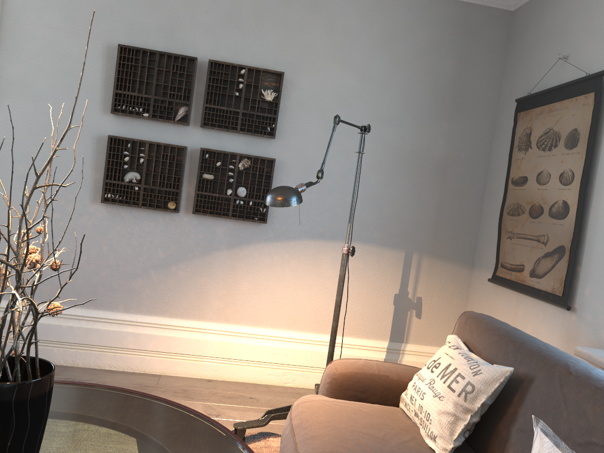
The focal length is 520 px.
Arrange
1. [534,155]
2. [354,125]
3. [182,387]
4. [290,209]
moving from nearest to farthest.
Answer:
[354,125]
[534,155]
[182,387]
[290,209]

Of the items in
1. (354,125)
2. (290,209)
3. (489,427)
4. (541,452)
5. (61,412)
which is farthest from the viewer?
(290,209)

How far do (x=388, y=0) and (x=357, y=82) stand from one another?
0.56m

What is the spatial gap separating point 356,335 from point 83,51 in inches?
97.6

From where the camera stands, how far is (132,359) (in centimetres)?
327

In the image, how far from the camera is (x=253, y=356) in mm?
3363

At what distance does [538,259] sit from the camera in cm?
276

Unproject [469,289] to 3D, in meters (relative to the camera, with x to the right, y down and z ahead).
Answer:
(1.14, 0.45, 3.56)

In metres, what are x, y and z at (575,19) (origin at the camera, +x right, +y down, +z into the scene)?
(1.45, -1.08, 2.78)

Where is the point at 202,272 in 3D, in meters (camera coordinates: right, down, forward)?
(-0.64, 0.32, 3.33)

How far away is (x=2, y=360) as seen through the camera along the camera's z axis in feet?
3.69

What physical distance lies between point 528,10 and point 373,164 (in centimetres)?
136

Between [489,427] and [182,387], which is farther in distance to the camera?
[182,387]

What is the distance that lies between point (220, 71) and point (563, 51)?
6.41ft

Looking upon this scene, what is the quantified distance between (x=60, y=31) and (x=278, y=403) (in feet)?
8.47

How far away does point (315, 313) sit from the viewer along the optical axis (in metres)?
3.44

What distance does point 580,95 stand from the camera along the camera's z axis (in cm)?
258

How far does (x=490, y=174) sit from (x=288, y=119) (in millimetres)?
1392

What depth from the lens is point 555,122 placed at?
9.03 feet

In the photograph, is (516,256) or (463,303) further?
(463,303)

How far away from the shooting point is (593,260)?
7.86ft

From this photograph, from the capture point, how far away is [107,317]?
3253 mm

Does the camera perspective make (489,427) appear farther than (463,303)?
No
